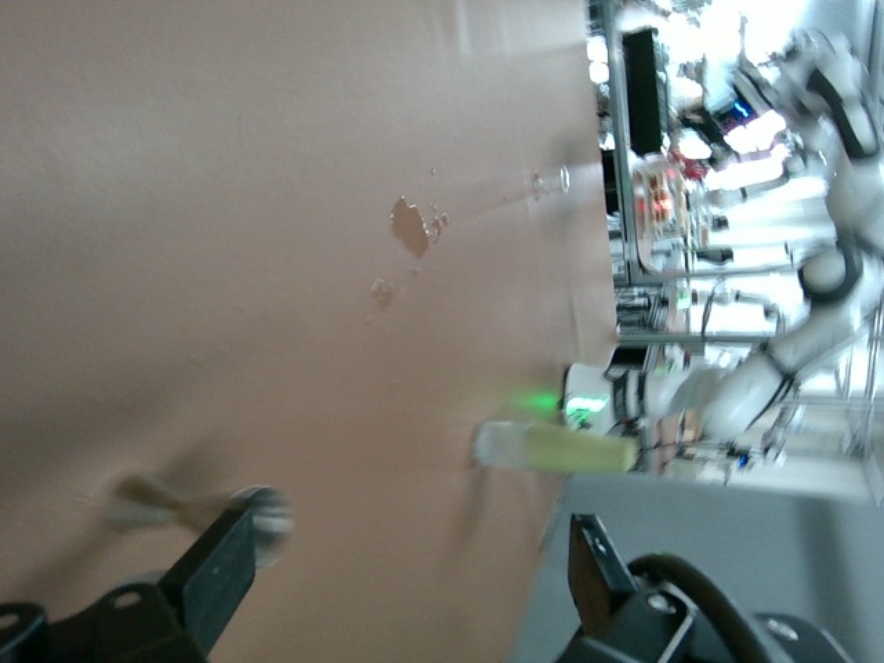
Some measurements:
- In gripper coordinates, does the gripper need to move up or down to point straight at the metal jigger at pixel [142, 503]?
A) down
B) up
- A) down
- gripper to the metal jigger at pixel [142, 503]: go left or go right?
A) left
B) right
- A) left
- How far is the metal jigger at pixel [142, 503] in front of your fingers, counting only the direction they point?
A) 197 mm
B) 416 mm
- A) 197 mm
